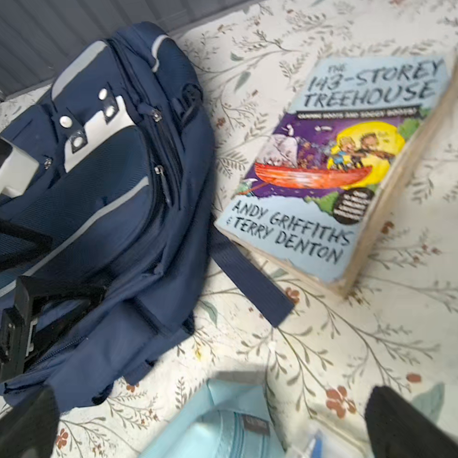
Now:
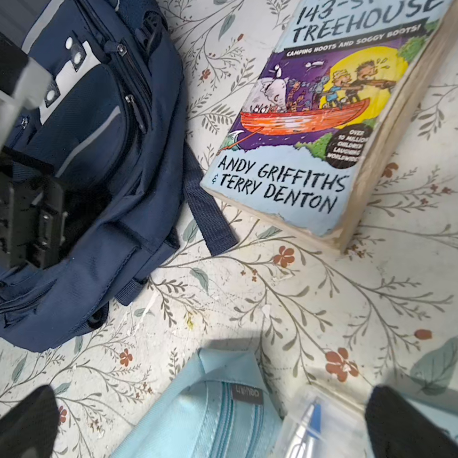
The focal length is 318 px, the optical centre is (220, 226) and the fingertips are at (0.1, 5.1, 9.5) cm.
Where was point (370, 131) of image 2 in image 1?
[372, 195]
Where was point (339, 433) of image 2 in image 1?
out of view
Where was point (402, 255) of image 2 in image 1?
[396, 305]
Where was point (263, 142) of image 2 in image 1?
[275, 192]
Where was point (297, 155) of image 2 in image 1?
[306, 208]
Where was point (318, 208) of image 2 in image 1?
[325, 258]
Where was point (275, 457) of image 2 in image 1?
out of view
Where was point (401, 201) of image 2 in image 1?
[396, 256]
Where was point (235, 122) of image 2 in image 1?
[249, 171]
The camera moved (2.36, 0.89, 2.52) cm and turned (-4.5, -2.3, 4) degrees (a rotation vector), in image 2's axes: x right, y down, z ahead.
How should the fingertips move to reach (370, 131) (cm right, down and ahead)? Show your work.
Same point in image 1: (372, 195)
Lens distortion: small, but non-square pixels can throw off triangulation
Depth ≈ 20.5 cm
Right of the camera ≈ 9.7 cm
Down from the camera ≈ -5.7 cm
From the fingertips = (right, down, depth) - fingertips = (9.7, -5.7, 20.5) - (0.1, 5.1, 9.5) = (9.6, -10.8, 11.0) cm
If I closed now, would that point be between the fingertips? no
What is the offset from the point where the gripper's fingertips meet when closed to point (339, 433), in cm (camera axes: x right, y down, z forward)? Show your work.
Same point in image 1: out of view, so can't triangulate
Depth ≈ 18.4 cm
Right of the camera ≈ 6.9 cm
Down from the camera ≈ 11.2 cm
From the fingertips = (right, down, depth) - fingertips = (6.9, 11.2, 18.4) - (0.1, 5.1, 9.5) = (6.8, 6.1, 8.9) cm
If I closed now, would that point be between the fingertips? no
